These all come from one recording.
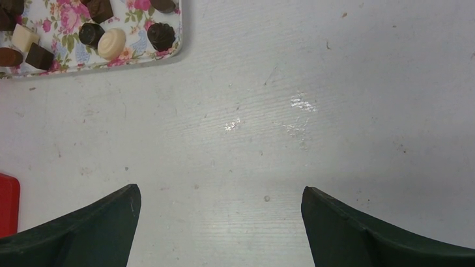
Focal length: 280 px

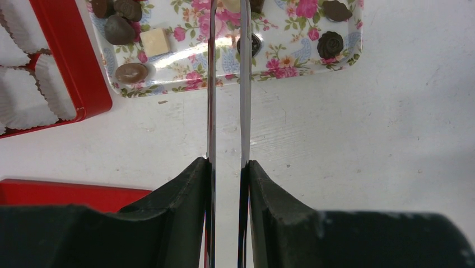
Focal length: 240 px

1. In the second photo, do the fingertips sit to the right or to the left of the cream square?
right
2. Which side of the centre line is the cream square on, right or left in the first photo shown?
left
